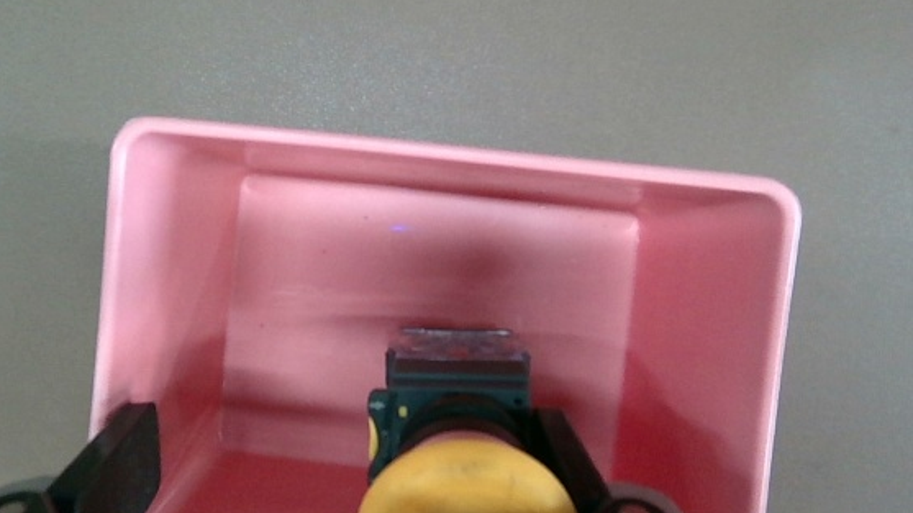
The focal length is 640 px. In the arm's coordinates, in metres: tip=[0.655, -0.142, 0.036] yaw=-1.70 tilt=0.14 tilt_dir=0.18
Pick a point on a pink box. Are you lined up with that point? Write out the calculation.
Pink box: at (269, 254)
Where the gripper would land: (362, 382)
Gap right in the image ≈ -0.028 m
Gap up in the image ≈ 0.041 m
Image right, in the arm's axes = (cos(yaw), sin(yaw)) = (cos(-1.70), sin(-1.70)) = (-0.129, -0.992)
Image up, in the arm's axes = (-sin(yaw), cos(yaw)) = (0.992, -0.129)
Move = gap right · image right + gap up · image up = -0.028 · (-0.129, -0.992) + 0.041 · (0.992, -0.129) = (0.044, 0.022) m
Goal = tip + move = (0.655, -0.142) + (0.044, 0.022) = (0.699, -0.120) m
Length of the move = √(0.044² + 0.022²) = 0.049 m
Lined up (within 0.02 m)? 0.049 ≥ 0.02, so no
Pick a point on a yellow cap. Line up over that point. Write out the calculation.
Yellow cap: at (463, 510)
Where the gripper would land: (362, 382)
Gap right in the image ≈ 0.026 m
Gap up in the image ≈ 0.002 m
Image right, in the arm's axes = (cos(yaw), sin(yaw)) = (cos(-1.70), sin(-1.70)) = (-0.129, -0.992)
Image up, in the arm's axes = (-sin(yaw), cos(yaw)) = (0.992, -0.129)
Move = gap right · image right + gap up · image up = 0.026 · (-0.129, -0.992) + 0.002 · (0.992, -0.129) = (-0.001, -0.026) m
Goal = tip + move = (0.655, -0.142) + (-0.001, -0.026) = (0.654, -0.168) m
Length of the move = √((-0.001)² + (-0.026)²) = 0.026 m
Lined up before the move (within 0.02 m)? 0.026 ≥ 0.02, so no
